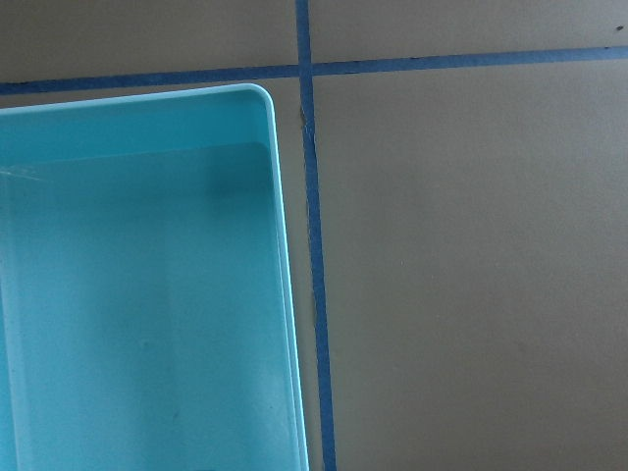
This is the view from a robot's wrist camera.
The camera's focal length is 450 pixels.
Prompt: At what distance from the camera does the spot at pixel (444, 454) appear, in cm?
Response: Approximately 36.5 cm.

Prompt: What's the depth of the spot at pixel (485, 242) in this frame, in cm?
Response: I'd say 36.8 cm.

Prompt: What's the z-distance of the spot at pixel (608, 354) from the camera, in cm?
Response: Approximately 36.8 cm.

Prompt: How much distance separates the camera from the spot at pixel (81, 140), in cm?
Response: I'd estimate 32.1 cm.

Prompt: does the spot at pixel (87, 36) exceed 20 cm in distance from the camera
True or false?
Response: true

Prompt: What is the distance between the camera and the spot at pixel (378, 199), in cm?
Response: Somewhere near 36.7 cm.

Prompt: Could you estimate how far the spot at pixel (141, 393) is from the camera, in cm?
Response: Approximately 36.0 cm.

